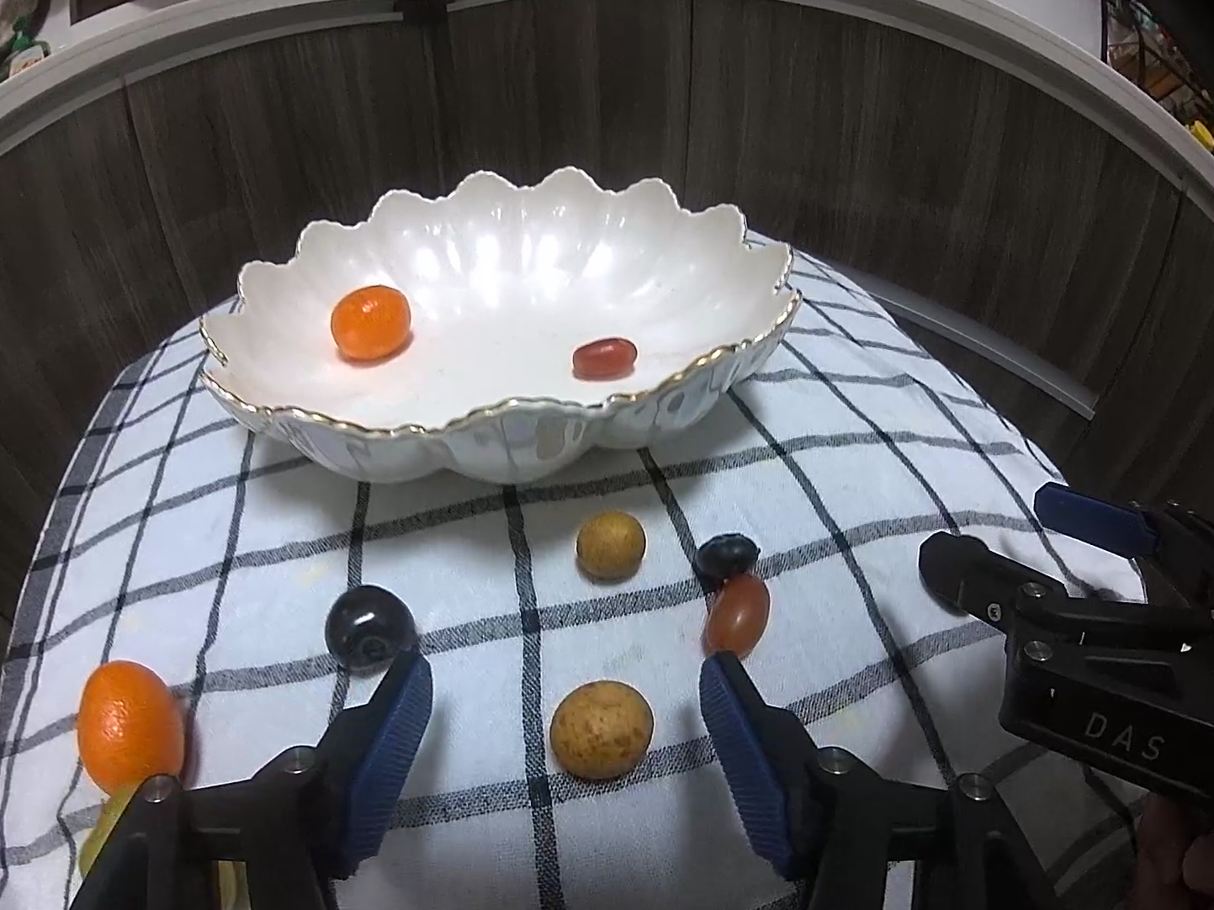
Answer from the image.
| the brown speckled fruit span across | 27 millimeters |
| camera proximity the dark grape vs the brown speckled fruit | the brown speckled fruit |
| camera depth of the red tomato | 227 millimeters |
